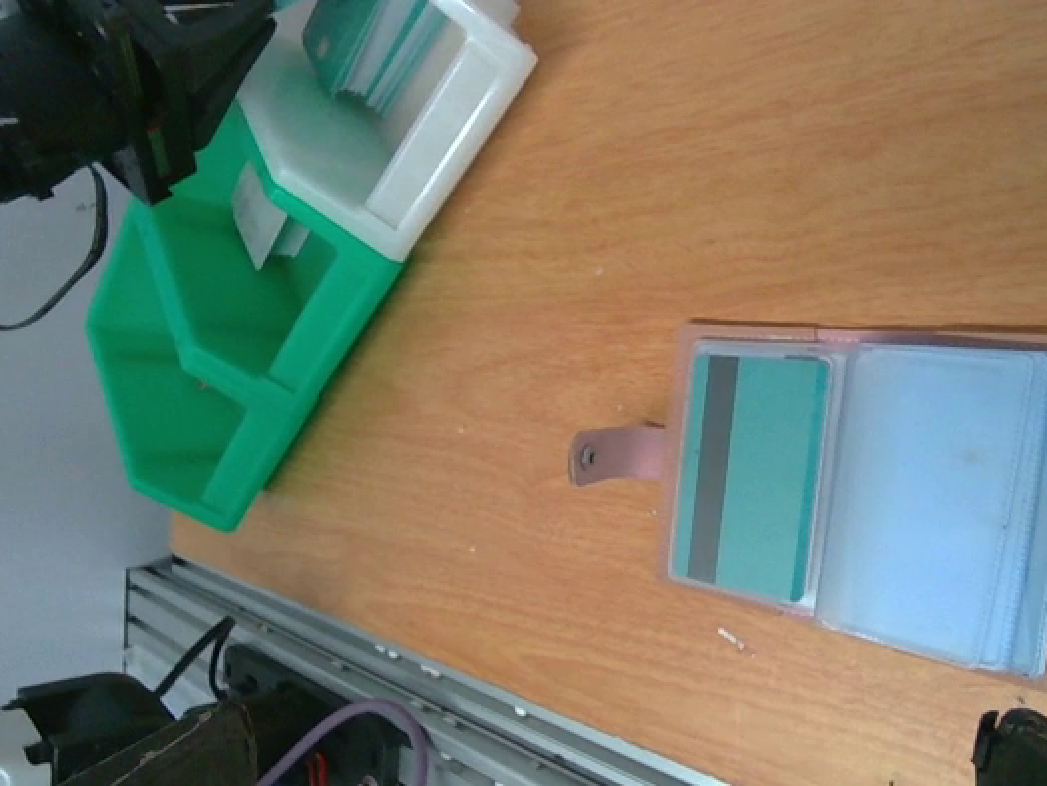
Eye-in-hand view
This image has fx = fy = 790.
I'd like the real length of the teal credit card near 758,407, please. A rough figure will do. ~9 cm
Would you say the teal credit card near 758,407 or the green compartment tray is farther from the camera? The green compartment tray
